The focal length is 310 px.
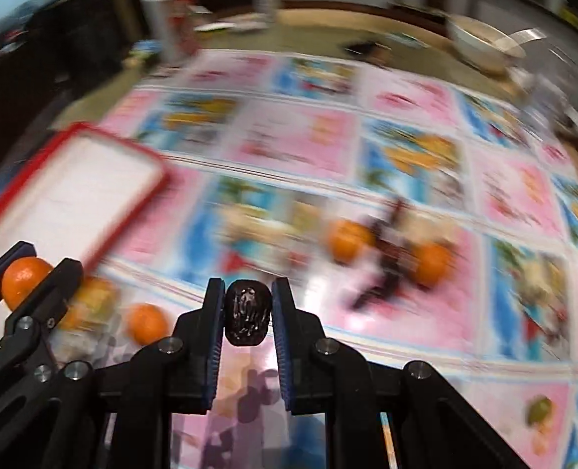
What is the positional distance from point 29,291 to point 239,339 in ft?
0.325

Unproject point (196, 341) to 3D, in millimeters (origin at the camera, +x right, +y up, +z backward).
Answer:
(-26, -32, -84)

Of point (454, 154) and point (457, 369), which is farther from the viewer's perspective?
point (454, 154)

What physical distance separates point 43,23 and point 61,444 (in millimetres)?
657

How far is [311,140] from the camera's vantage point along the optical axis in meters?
0.345

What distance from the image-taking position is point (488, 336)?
221 millimetres

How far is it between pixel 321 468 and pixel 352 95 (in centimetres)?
43.1

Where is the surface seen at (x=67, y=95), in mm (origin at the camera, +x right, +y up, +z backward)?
(-506, 320, -519)

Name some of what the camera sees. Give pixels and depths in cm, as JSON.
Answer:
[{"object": "dark wrinkled dried date", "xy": [246, 318], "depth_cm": 11.4}]

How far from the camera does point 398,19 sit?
2.161 ft

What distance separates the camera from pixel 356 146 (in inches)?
13.42

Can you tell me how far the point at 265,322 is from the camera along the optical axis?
0.117 meters

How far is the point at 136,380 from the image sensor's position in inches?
2.43

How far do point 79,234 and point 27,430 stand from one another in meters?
0.289

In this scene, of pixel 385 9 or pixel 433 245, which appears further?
pixel 385 9

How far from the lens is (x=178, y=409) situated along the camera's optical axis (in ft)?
0.216

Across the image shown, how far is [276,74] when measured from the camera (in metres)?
0.432

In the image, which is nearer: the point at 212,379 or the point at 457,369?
the point at 212,379
